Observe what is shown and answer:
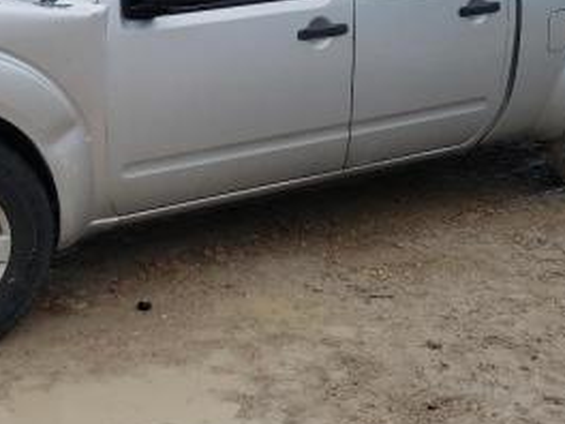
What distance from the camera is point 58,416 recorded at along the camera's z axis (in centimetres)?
371

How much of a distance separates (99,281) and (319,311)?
2.98ft

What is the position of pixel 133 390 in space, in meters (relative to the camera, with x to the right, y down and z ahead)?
(-0.49, 0.59, 3.91)

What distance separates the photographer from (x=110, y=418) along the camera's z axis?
12.2 feet

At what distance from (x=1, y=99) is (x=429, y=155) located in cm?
223

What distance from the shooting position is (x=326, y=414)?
3.83m

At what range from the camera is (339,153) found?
4.96 metres

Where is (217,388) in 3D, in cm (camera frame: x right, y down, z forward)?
(-22, 58, 395)

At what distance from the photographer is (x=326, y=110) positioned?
479 cm

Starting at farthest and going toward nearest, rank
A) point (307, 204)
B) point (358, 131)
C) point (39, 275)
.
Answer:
point (307, 204), point (358, 131), point (39, 275)

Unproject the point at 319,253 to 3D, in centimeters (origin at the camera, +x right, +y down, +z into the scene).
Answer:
(16, 18, 524)

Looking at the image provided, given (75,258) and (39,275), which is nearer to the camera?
(39,275)

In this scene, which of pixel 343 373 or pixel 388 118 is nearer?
pixel 343 373

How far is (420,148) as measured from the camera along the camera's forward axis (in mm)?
5318

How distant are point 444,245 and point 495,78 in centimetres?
79

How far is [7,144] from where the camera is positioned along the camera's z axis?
4.01 m

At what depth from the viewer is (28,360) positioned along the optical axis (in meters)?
4.05

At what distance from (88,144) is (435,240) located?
6.51 feet

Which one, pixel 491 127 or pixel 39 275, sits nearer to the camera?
pixel 39 275

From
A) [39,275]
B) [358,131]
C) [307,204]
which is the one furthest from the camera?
[307,204]

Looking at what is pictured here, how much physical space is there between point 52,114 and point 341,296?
145cm

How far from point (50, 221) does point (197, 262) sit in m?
1.08

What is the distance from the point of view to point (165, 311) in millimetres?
4536
